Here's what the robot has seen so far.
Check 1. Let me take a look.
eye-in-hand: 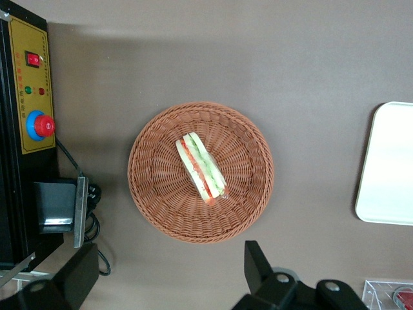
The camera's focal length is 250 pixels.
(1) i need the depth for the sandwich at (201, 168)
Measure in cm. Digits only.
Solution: 46
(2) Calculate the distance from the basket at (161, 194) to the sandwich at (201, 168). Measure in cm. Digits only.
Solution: 15
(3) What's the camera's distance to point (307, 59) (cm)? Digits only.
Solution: 51
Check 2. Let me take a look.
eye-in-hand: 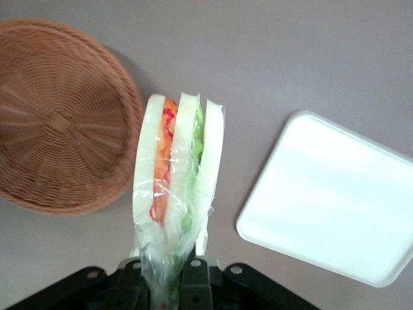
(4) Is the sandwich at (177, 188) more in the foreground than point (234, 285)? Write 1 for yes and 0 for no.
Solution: 0
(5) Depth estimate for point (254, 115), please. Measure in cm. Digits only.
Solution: 44
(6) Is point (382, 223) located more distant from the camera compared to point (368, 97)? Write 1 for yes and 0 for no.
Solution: 1
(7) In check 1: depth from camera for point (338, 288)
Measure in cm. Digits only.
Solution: 10
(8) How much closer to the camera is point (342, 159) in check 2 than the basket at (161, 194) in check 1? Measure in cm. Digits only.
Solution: 9
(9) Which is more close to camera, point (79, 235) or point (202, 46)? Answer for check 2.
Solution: point (202, 46)
